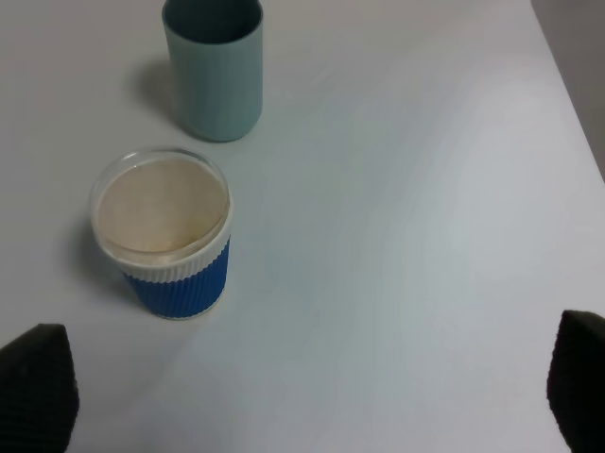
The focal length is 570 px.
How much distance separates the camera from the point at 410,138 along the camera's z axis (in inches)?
18.95

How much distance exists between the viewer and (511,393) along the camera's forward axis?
352 mm

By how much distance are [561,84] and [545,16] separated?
223mm

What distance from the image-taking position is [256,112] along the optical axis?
0.456 metres

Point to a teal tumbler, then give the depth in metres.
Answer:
[215, 66], 0.386 metres

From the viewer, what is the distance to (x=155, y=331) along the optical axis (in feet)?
1.167

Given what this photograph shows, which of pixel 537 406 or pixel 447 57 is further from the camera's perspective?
pixel 447 57

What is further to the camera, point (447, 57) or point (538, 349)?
point (447, 57)

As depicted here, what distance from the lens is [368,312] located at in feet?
1.236

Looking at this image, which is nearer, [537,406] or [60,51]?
[537,406]

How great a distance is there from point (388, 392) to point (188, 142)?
244 millimetres

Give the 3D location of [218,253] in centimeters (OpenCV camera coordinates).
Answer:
(-4.7, 1.4, 31.2)

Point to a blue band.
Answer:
(181, 292)

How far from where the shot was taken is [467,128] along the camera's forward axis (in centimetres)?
49.5

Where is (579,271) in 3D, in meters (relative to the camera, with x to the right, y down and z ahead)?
(0.195, 0.031, 0.413)

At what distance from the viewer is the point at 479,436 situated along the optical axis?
334 millimetres

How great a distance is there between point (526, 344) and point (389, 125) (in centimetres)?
21.2

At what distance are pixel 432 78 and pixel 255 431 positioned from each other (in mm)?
357

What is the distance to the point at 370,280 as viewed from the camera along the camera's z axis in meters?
0.392
